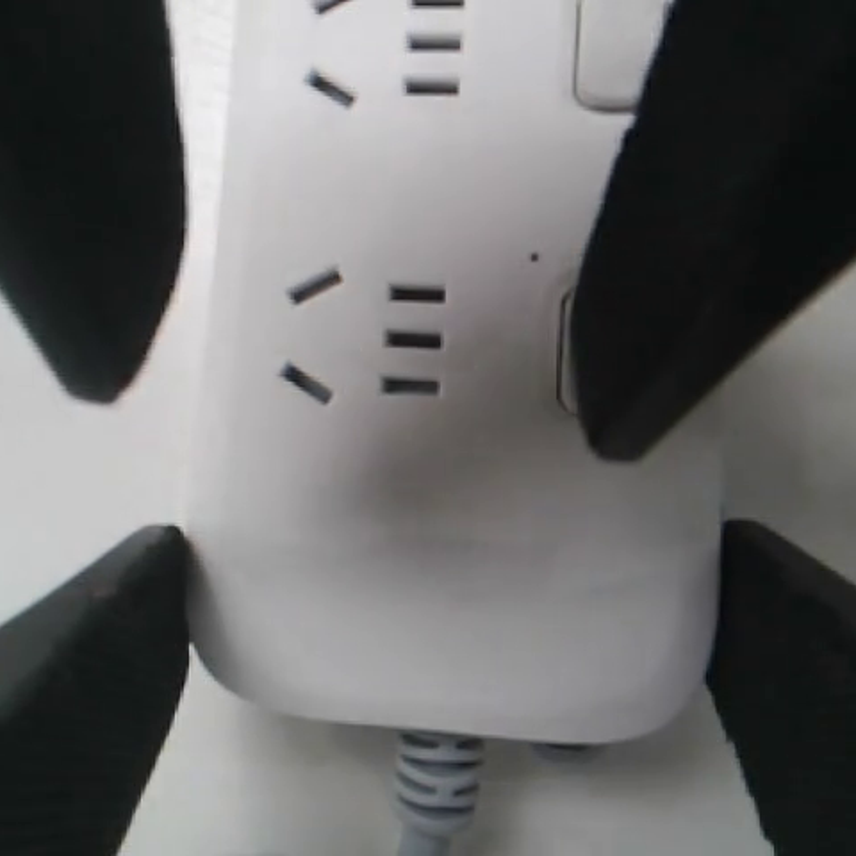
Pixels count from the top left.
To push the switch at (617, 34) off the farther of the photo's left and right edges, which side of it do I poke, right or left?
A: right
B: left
A: right
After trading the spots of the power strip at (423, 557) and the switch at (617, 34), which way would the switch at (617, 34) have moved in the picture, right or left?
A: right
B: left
B: left
